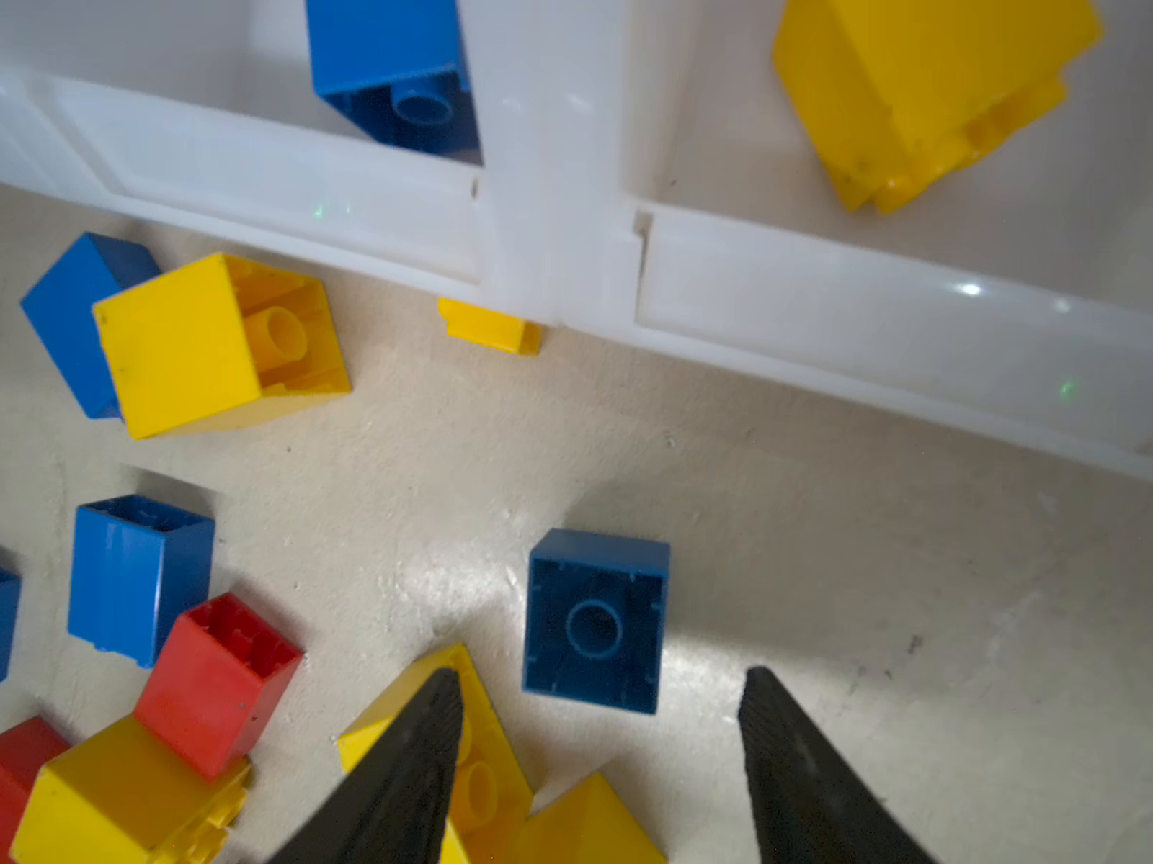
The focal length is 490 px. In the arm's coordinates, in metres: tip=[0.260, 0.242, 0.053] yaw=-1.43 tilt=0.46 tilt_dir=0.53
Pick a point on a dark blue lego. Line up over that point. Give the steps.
Dark blue lego: pixel (597, 577)
Where the gripper would land: (612, 651)
Gap right in the picture: about -0.004 m
Gap up in the picture: about 0.016 m
Picture right, in the arm's axes = (cos(yaw), sin(yaw)) = (cos(-1.43), sin(-1.43)) = (0.140, -0.990)
Picture up, in the arm's axes = (-sin(yaw), cos(yaw)) = (0.990, 0.140)
Move = gap right * picture right + gap up * picture up = -0.004 * (0.140, -0.990) + 0.016 * (0.990, 0.140) = (0.015, 0.006) m
Target = tip + move = (0.260, 0.242) + (0.015, 0.006) = (0.275, 0.248) m
Length of the move = sqrt(0.015^2 + 0.006^2) = 0.016 m
Lined up already (within 0.02 m)? 0.016 < 0.02, so yes
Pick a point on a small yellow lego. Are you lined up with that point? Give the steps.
Small yellow lego: pixel (217, 340)
Where the gripper would land: (612, 651)
Gap right in the picture: about -0.087 m
Gap up in the picture: about 0.069 m
Picture right, in the arm's axes = (cos(yaw), sin(yaw)) = (cos(-1.43), sin(-1.43)) = (0.140, -0.990)
Picture up, in the arm's axes = (-sin(yaw), cos(yaw)) = (0.990, 0.140)
Move = gap right * picture right + gap up * picture up = -0.087 * (0.140, -0.990) + 0.069 * (0.990, 0.140) = (0.056, 0.096) m
Target = tip + move = (0.260, 0.242) + (0.056, 0.096) = (0.316, 0.338) m
Length of the move = sqrt(0.056^2 + 0.096^2) = 0.111 m
Lined up (within 0.02 m)? 0.111 >= 0.02, so no
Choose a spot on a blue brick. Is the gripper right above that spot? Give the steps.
Blue brick: pixel (141, 547)
Where the gripper would land: (612, 651)
Gap right in the picture: about -0.136 m
Gap up in the picture: about 0.016 m
Picture right, in the arm's axes = (cos(yaw), sin(yaw)) = (cos(-1.43), sin(-1.43)) = (0.140, -0.990)
Picture up, in the arm's axes = (-sin(yaw), cos(yaw)) = (0.990, 0.140)
Move = gap right * picture right + gap up * picture up = -0.136 * (0.140, -0.990) + 0.016 * (0.990, 0.140) = (-0.003, 0.137) m
Target = tip + move = (0.260, 0.242) + (-0.003, 0.137) = (0.257, 0.379) m
Length of the move = sqrt((-0.003)^2 + 0.137^2) = 0.137 m
Lined up (within 0.02 m)? 0.137 >= 0.02, so no
